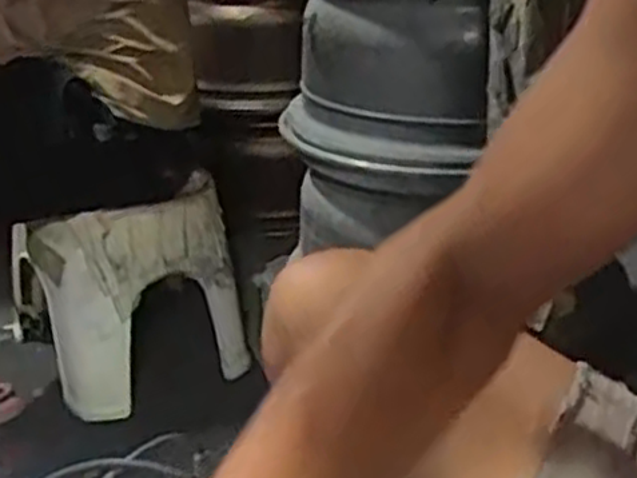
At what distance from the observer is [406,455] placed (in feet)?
1.35

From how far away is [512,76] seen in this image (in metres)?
0.63

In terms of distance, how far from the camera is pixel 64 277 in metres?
1.13

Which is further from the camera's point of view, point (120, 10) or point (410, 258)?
point (120, 10)

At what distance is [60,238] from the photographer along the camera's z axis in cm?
111.9

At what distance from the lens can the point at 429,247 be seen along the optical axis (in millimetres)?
408

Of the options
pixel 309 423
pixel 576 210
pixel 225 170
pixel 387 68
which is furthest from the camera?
pixel 225 170

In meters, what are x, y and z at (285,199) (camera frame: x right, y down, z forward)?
(-0.066, -0.078, 1.783)

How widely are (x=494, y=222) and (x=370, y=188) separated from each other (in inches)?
20.13

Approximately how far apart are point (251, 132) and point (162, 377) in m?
0.62

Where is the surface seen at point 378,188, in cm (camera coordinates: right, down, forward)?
(5.9, -4.9, 87.5)

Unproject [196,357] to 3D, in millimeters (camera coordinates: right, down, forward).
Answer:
(-167, 162, 1224)

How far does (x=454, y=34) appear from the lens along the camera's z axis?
0.84m

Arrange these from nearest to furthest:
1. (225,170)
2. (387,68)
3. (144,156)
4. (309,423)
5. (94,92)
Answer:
(309,423) < (387,68) < (94,92) < (144,156) < (225,170)

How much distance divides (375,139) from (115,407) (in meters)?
0.55

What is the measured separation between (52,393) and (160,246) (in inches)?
10.67

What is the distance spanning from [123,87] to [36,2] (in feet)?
0.56

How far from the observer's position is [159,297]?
1.18m

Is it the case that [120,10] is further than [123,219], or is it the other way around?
[123,219]

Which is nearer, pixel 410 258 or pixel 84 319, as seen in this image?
pixel 410 258

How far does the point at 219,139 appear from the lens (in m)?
1.64

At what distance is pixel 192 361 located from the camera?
122.3 cm

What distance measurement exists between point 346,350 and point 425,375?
37 millimetres
